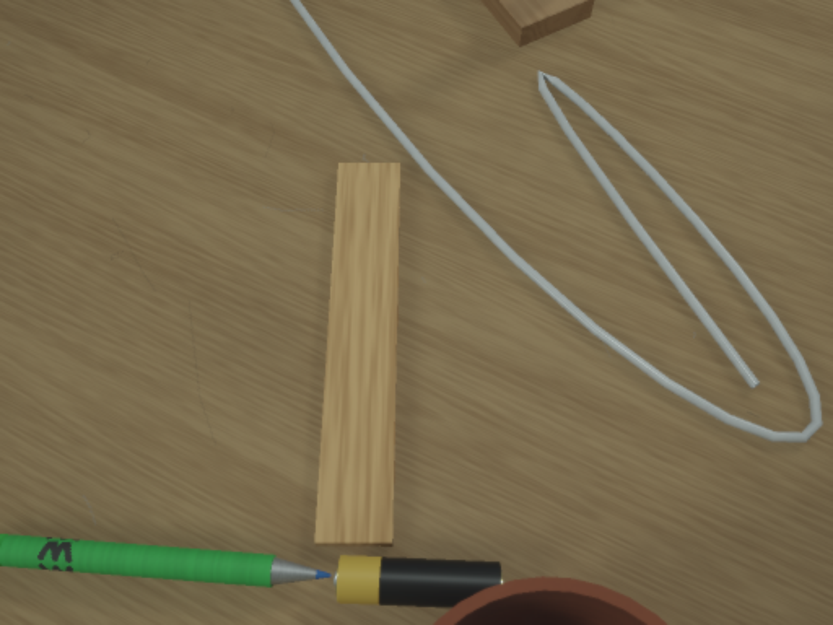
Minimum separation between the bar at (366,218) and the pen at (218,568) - 8 millimeters
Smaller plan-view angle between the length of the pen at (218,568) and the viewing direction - 85°
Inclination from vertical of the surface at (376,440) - 90°
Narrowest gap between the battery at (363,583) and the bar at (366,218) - 5 millimeters
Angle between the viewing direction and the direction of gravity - 28°
